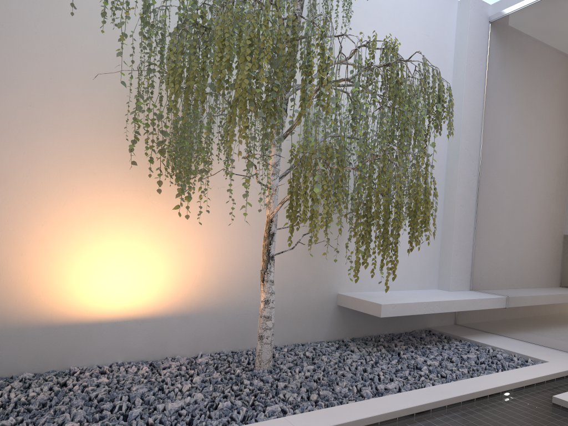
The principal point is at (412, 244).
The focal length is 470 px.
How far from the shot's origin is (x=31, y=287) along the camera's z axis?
2797 mm

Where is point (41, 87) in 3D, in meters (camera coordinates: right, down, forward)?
(-2.24, -0.93, 2.78)

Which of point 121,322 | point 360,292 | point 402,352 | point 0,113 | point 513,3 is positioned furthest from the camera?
point 513,3

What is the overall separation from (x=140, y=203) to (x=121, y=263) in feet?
1.36

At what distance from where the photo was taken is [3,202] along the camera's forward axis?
2697mm

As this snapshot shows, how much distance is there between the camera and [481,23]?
4742 millimetres

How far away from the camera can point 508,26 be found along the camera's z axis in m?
4.61

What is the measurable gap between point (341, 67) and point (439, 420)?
300 cm

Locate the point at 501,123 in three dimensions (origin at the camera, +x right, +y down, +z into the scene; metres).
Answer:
(0.83, -1.20, 4.63)

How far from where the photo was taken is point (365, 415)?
2338 millimetres

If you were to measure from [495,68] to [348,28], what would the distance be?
172 centimetres

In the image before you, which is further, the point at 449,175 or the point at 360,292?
the point at 449,175

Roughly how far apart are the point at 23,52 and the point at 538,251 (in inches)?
154

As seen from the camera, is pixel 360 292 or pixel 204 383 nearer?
pixel 204 383

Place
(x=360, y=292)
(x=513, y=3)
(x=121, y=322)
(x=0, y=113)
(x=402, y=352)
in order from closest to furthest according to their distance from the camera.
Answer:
(x=0, y=113)
(x=121, y=322)
(x=402, y=352)
(x=360, y=292)
(x=513, y=3)

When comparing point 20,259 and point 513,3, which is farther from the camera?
point 513,3

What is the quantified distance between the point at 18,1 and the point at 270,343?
251 centimetres

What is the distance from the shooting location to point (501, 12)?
4.68m

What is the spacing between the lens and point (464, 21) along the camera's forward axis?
4686 mm

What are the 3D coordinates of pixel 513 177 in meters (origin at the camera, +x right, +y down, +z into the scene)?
(0.93, -0.65, 4.47)

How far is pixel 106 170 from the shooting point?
3.00m

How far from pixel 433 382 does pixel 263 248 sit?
1.45 metres

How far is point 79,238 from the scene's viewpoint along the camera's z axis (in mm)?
2928
